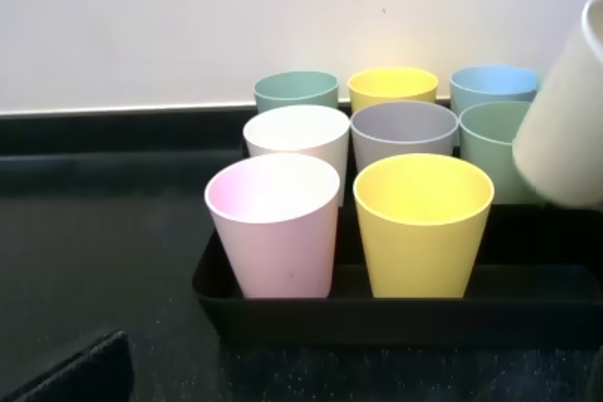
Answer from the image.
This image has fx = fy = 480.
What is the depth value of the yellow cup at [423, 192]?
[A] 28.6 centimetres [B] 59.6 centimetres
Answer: A
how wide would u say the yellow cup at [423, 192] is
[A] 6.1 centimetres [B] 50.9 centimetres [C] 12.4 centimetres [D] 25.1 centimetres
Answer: A
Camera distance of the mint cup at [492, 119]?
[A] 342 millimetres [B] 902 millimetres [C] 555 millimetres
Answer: A
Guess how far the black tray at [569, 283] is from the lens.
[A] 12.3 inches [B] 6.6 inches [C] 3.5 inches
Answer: A
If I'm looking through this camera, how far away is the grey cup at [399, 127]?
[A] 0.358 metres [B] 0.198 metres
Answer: A
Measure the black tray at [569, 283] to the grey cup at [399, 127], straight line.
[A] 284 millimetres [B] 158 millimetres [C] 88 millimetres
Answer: B
